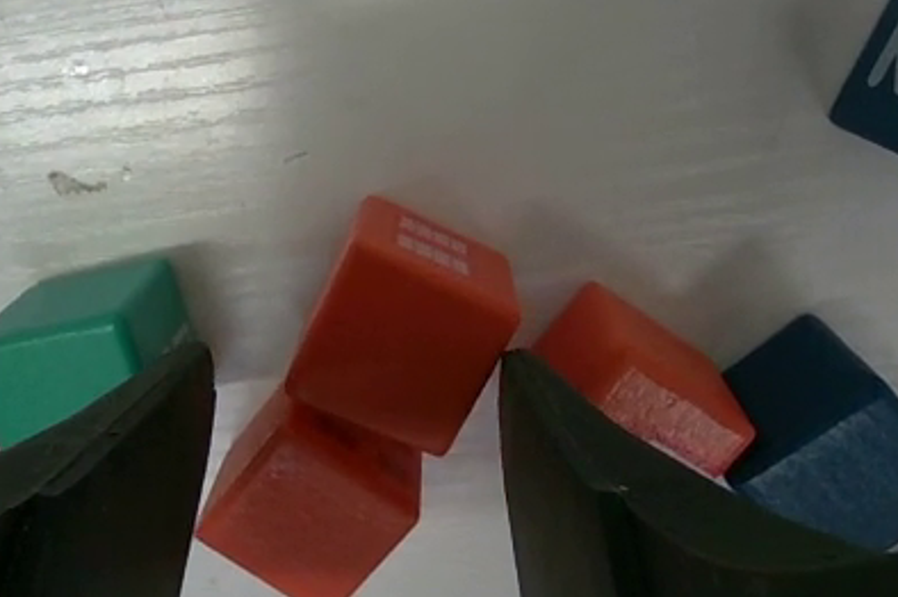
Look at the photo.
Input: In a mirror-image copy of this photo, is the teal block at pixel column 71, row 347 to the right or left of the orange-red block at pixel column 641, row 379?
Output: right
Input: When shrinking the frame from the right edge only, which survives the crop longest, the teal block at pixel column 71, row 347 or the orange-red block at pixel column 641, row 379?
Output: the teal block
